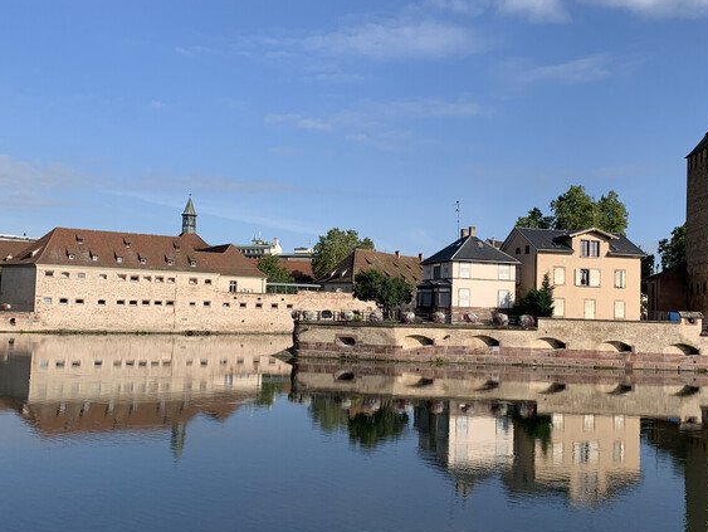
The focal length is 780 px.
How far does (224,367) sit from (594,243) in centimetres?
2469

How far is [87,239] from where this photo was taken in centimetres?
6769

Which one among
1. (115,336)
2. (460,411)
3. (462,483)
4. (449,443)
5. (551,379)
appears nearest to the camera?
(462,483)

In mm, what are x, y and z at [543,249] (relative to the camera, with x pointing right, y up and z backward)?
(12012, 1028, -48926)

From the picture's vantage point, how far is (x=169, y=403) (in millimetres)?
28090

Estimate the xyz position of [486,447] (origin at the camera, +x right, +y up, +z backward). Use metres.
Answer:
(3.75, -5.14, -22.18)

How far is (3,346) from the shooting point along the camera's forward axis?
4944 centimetres

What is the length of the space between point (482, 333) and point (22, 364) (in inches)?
965

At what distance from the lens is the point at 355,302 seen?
7055 cm

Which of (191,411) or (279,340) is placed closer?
(191,411)

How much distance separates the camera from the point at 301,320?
158 feet

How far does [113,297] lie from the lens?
65188mm

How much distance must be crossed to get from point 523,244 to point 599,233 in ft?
16.0

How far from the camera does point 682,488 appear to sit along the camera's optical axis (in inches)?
694

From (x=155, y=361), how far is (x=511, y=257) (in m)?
23.6

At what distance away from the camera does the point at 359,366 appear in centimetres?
4451

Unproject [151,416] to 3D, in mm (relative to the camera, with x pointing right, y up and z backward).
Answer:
(-6366, -4752, -25077)

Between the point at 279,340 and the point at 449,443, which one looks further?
the point at 279,340

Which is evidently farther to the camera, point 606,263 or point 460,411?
point 606,263

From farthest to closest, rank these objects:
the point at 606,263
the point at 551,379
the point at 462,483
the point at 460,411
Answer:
the point at 606,263
the point at 551,379
the point at 460,411
the point at 462,483

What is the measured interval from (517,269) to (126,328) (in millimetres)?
32744

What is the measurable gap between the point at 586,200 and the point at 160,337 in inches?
1388

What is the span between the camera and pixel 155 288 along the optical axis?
66478 mm
